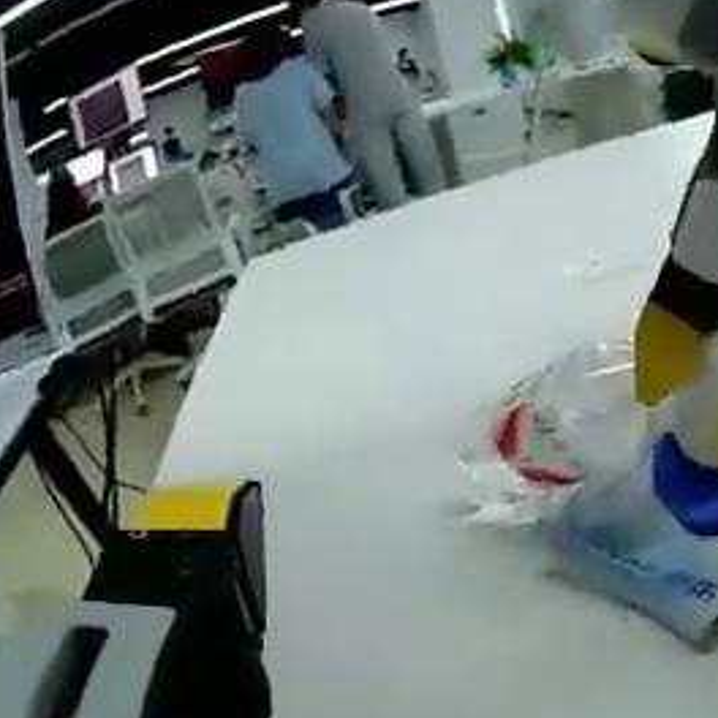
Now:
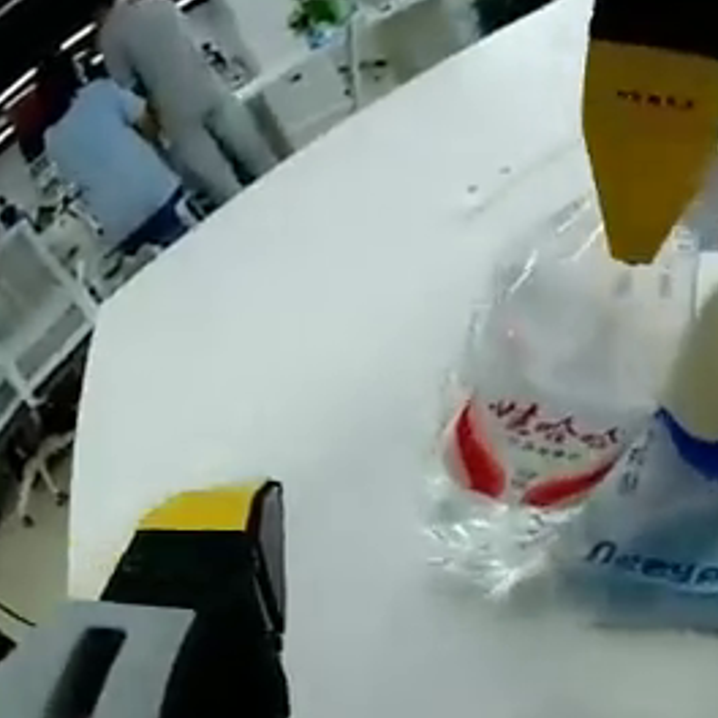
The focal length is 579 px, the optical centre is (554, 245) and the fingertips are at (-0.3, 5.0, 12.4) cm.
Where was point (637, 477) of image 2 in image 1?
[614, 489]
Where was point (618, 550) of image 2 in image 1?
[582, 533]
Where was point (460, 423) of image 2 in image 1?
[511, 413]
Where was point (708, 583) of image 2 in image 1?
[628, 565]
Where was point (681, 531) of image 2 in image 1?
[626, 531]
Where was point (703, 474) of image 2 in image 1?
[658, 498]
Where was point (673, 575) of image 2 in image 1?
[608, 553]
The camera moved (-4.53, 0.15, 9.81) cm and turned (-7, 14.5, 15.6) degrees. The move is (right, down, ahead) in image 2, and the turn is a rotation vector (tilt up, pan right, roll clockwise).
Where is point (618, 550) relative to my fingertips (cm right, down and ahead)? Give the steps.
Match in image 1: (582, 533)
Lens distortion: large, but it mostly cancels out here
With the camera's turn undone = (582, 533) rotated by (7, -14.5, -15.6) degrees = (502, 453)
Parallax in x = 502 - 618 = -116 px
Pixels from centre = 502 - 554 = -52 px
Depth = (focal length × move right - pixels from centre × move ahead) / parallax = (579 × (-4.53) - (-52) × 9.81) / (-116) = (-2622.87 - (-510.12)) / (-116) = -2112.75 / (-116) = 18.2 cm
Right of the camera ≈ 2.2 cm
Down from the camera ≈ 10.7 cm
Offset = (right, down, depth) - fingertips = (2.2, 10.7, 18.2) - (-0.3, 5.0, 12.4) = (2.5, 5.7, 5.8) cm
Between the fingers? no
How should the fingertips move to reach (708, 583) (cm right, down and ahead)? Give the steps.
Match in image 1: (628, 565)
Lens distortion: large, but it mostly cancels out here
With the camera's turn undone = (628, 565) rotated by (7, -14.5, -15.6) degrees = (551, 464)
Parallax in x = 551 - 708 = -157 px
Pixels from centre = 551 - 554 = -3 px
Depth = (focal length × move right - pixels from centre × move ahead) / parallax = (579 × (-4.53) - (-3) × 9.81) / (-157) = (-2622.87 - (-29.43)) / (-157) = -2593.44 / (-157) = 16.5 cm
Right of the camera ≈ 5.1 cm
Down from the camera ≈ 11.3 cm
Offset = (right, down, depth) - fingertips = (5.1, 11.3, 16.5) - (-0.3, 5.0, 12.4) = (5.4, 6.3, 4.1) cm
Between the fingers? no
